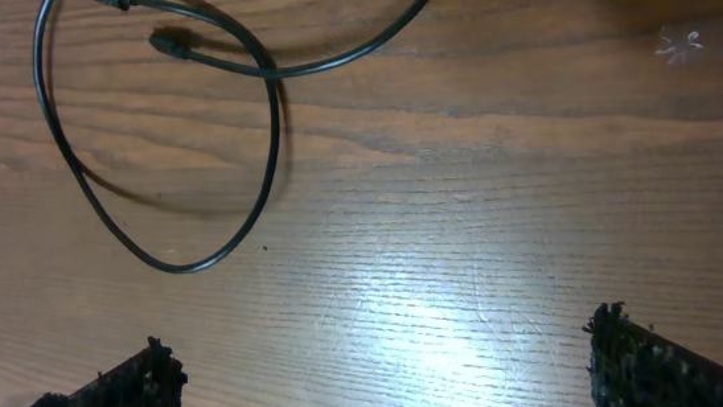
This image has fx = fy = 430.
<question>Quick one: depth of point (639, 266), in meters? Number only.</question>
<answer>0.187</answer>
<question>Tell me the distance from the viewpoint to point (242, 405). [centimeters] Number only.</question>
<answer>28.4</answer>
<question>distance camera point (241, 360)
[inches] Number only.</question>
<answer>10.8</answer>
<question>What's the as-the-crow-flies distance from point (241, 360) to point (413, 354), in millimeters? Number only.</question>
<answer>115</answer>
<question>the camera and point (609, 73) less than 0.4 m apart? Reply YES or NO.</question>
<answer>YES</answer>
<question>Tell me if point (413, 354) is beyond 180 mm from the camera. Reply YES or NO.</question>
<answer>YES</answer>
